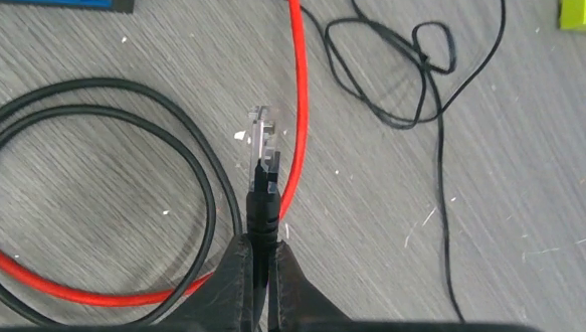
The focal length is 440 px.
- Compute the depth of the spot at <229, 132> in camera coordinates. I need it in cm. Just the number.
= 25.6
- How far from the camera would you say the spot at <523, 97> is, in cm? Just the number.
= 35.6
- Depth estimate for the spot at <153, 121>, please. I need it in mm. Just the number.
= 238
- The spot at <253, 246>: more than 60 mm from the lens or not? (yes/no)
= Yes.
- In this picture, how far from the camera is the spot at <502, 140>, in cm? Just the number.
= 34.9
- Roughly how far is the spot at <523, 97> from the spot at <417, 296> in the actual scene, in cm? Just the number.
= 17.9
